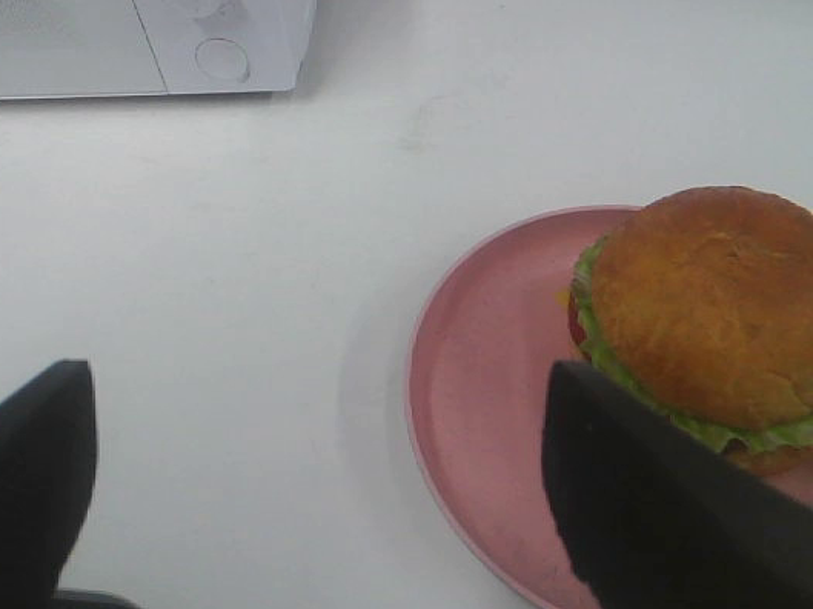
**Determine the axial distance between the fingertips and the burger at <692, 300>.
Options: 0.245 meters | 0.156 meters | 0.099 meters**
0.156 meters

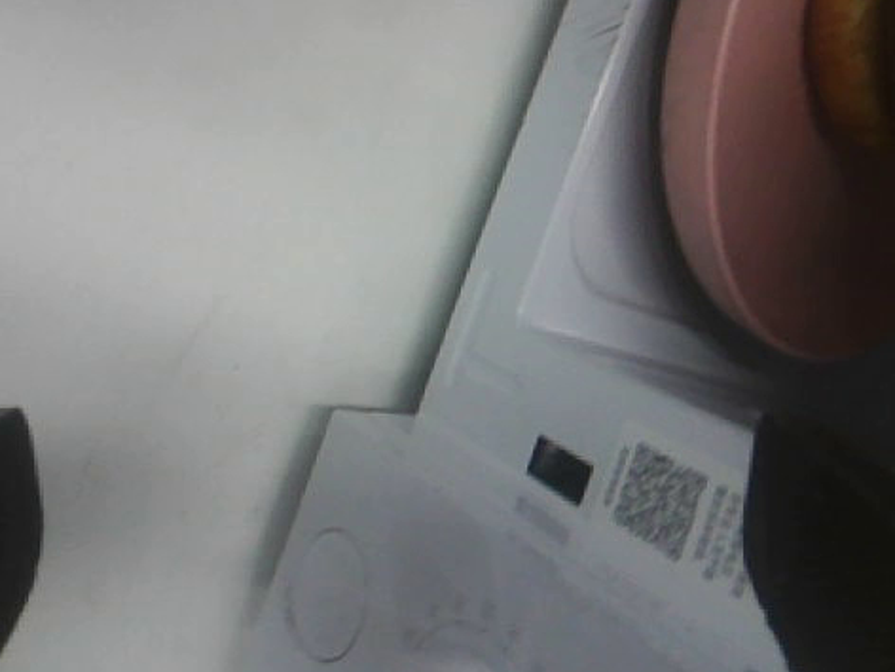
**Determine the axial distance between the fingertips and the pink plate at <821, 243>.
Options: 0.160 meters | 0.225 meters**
0.225 meters

